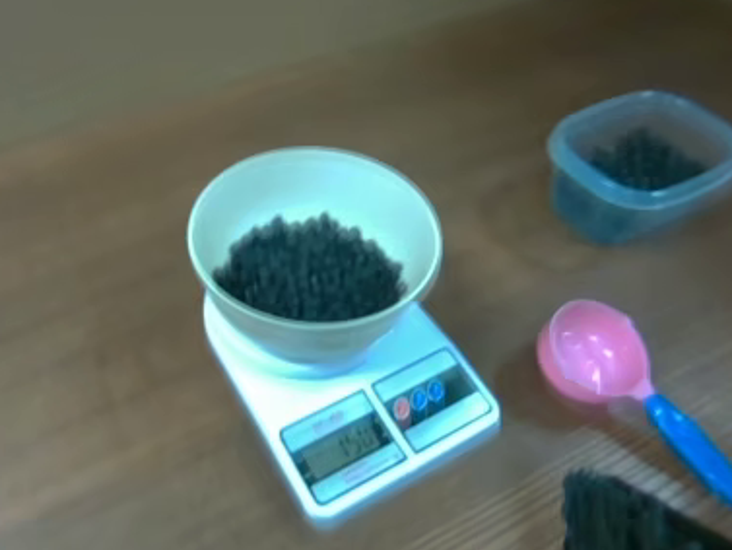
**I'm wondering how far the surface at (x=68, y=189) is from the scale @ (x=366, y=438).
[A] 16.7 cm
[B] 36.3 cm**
B

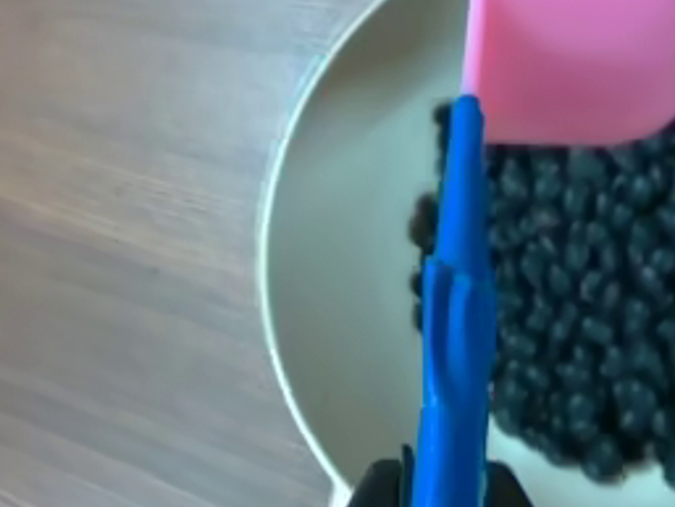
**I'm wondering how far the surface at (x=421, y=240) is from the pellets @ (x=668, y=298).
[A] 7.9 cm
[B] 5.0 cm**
A

